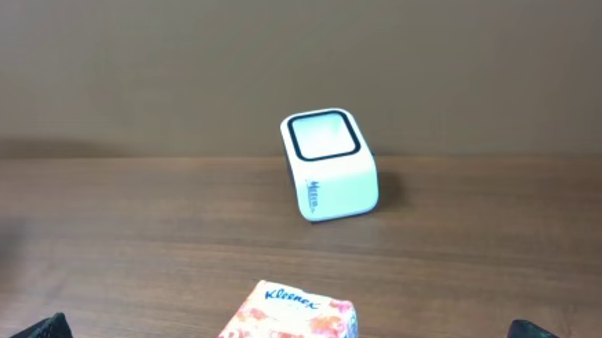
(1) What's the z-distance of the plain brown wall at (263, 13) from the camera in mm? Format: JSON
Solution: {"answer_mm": 585}
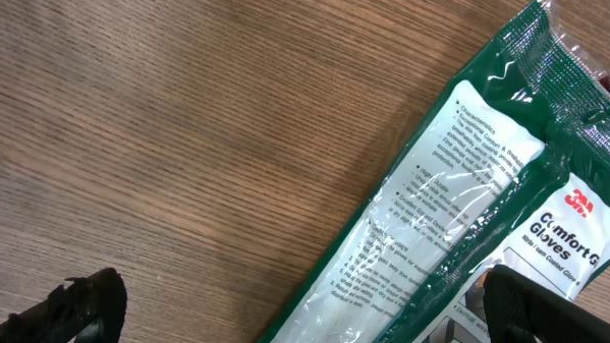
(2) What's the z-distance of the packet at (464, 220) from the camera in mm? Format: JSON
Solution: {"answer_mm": 154}
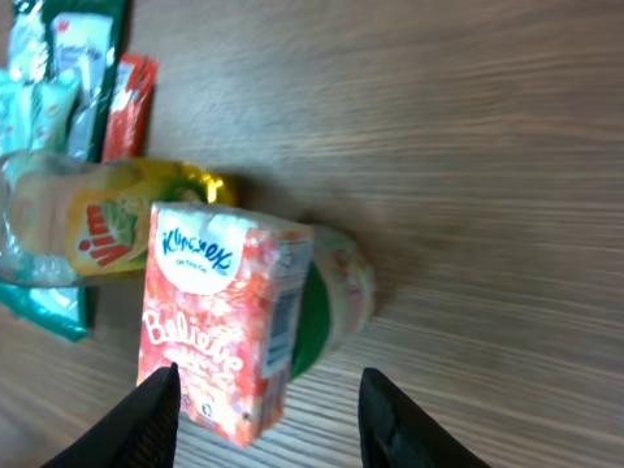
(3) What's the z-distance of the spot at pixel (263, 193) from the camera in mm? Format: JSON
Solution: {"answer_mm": 249}
